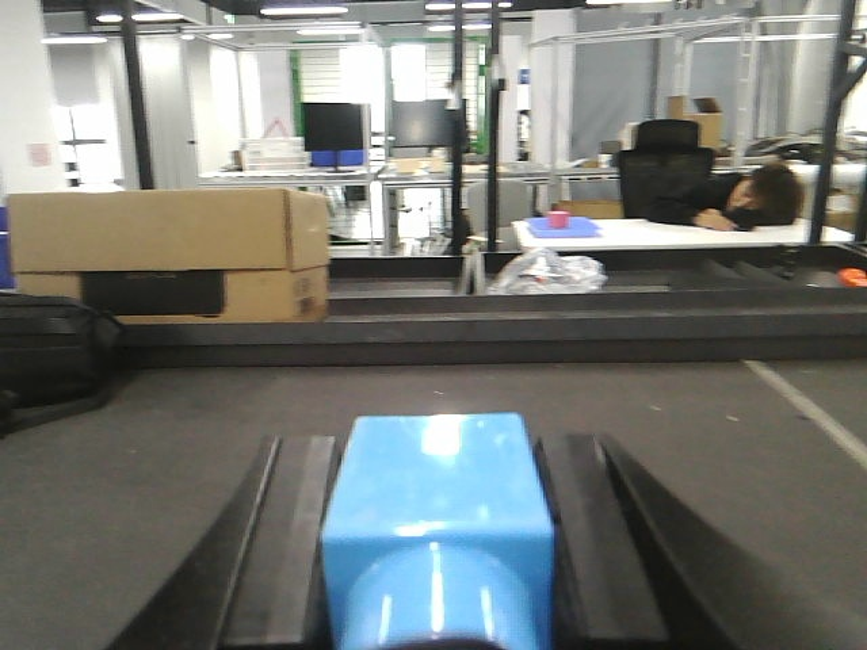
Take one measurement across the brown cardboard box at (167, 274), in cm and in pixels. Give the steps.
Physical span ≈ 21.0 cm
Edges: (167, 191), (167, 321)
Span in the image = 321 - 191 = 130 px
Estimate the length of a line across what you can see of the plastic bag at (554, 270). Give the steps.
Physical span ≈ 26.0 cm
Edges: (501, 272), (603, 269)
Span in the image = sqrt((603 - 501)^2 + (272 - 269)^2) = 102 px
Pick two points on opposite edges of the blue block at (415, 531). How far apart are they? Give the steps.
Physical span ≈ 2.8 cm
Edges: (323, 531), (553, 531)
Span in the image = 553 - 323 = 230 px
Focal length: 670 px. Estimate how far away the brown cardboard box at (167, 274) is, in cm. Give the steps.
Distance from the camera = focal length * physical span / span in the image = 670 * 21.0 / 130 = 108.2 cm
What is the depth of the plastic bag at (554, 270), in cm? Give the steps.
Distance from the camera = focal length * physical span / span in the image = 670 * 26.0 / 102 = 170.8 cm
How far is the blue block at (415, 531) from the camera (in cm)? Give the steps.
Distance from the camera = focal length * physical span / span in the image = 670 * 2.8 / 230 = 8.2 cm
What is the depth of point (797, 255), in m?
1.855
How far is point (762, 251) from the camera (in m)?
1.898
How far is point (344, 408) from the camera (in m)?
0.928
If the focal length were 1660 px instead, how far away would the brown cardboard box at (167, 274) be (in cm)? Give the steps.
Distance from the camera = focal length * physical span / span in the image = 1660 * 21.0 / 130 = 268.2 cm
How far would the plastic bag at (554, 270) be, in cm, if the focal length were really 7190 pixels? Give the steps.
Distance from the camera = focal length * physical span / span in the image = 7190 * 26.0 / 102 = 1832.7 cm
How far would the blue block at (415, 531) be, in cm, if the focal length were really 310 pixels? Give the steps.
Distance from the camera = focal length * physical span / span in the image = 310 * 2.8 / 230 = 3.8 cm
